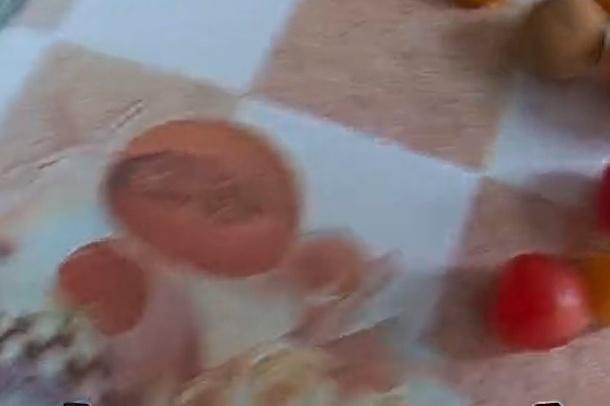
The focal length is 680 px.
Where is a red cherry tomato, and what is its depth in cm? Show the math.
Location: (538, 309)
Edge pixels: (538, 254), (538, 349)
Size in pixels = 349 - 254 = 95 px
Physical size: about 2.1 cm
Depth = focal length * physical size / size in pixels = 680 * 2.1 / 95 = 15.0 cm
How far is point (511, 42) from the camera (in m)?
0.184
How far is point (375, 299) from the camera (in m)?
0.158
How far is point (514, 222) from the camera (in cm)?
16.4
